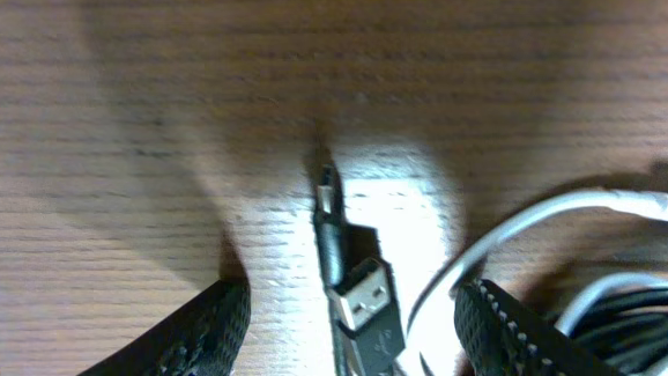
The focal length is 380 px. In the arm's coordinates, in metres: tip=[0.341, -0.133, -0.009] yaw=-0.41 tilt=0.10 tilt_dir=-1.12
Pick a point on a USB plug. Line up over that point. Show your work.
USB plug: at (366, 293)
Spot straight below the gripper: (351, 300)
Offset right in the image ~ 0.004 m
Offset up in the image ~ 0.008 m
Image right, in the arm's axes = (cos(yaw), sin(yaw)) = (cos(-0.41), sin(-0.41)) = (0.917, -0.399)
Image up, in the arm's axes = (-sin(yaw), cos(yaw)) = (0.399, 0.917)
Move = offset right * image right + offset up * image up = 0.004 * (0.917, -0.399) + 0.008 * (0.399, 0.917) = (0.007, 0.006) m
Target = tip + move = (0.341, -0.133) + (0.007, 0.006) = (0.348, -0.127) m
Length of the move = sqrt(0.007**2 + 0.006**2) = 0.009 m
Already lined up (within 0.02 m)? 0.009 < 0.02, so yes
